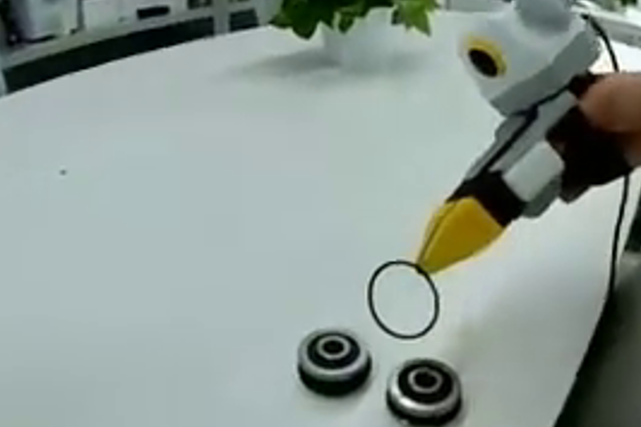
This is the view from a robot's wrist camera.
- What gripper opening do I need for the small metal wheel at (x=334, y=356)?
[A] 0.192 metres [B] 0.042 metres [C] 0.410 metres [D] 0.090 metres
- B
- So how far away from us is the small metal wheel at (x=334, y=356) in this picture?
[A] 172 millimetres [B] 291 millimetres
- B
